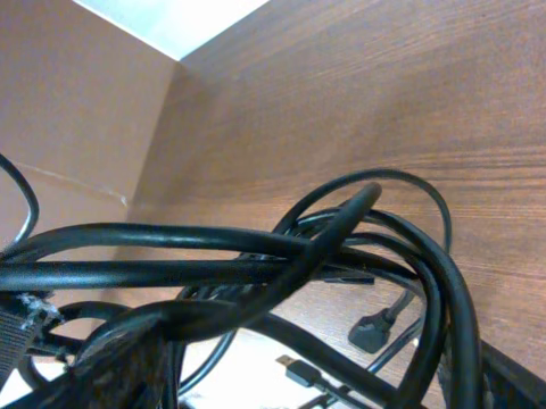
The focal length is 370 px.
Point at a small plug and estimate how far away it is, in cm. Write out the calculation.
Position in the image: (369, 335)
Edge pixels: (361, 318), (385, 342)
Size in pixels = sqrt((385 - 361)^2 + (342 - 318)^2) = 34 px
Real size: about 3.2 cm
Depth = focal length * real size / size in pixels = 370 * 3.2 / 34 = 34.8 cm
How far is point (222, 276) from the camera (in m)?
0.10
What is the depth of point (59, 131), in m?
0.83
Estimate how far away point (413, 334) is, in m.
0.30
